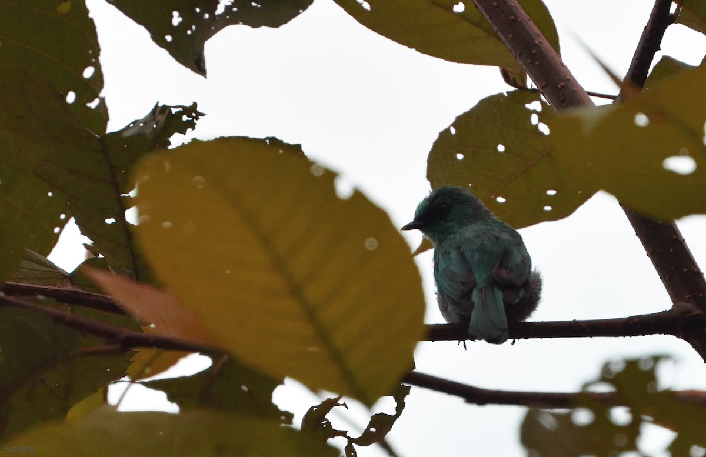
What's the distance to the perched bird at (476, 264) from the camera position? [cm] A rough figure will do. 71 cm
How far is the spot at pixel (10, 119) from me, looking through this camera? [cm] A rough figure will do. 45 cm
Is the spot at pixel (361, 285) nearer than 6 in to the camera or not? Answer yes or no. no
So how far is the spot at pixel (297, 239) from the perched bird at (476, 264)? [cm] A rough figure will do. 38 cm
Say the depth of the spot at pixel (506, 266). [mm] 705 mm
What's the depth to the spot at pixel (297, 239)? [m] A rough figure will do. 0.34 m
